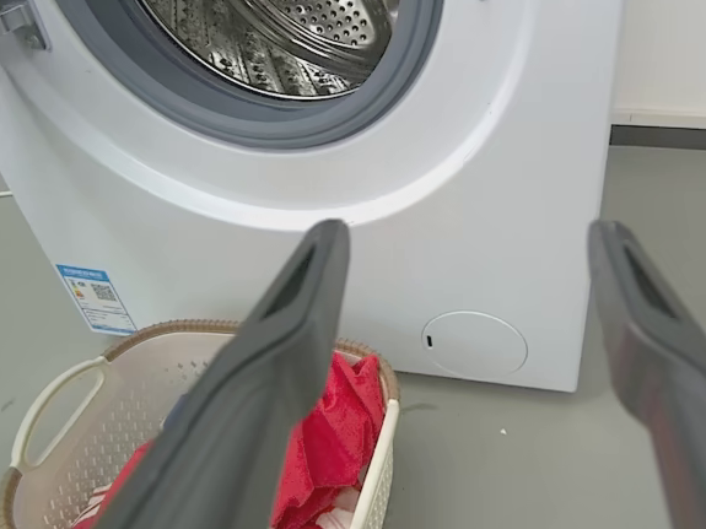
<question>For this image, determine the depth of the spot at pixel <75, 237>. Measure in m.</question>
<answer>Around 0.725 meters.</answer>
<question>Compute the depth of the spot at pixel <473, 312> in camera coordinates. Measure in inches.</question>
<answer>About 24.2 inches from the camera.</answer>
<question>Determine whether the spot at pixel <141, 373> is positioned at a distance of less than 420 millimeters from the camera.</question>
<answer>Nope.</answer>
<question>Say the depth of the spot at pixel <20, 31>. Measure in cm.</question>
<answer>About 57.4 centimeters from the camera.</answer>
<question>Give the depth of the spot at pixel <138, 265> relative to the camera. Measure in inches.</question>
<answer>I'd say 28.5 inches.</answer>
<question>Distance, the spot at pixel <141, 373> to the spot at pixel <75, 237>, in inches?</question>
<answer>roughly 7.1 inches</answer>
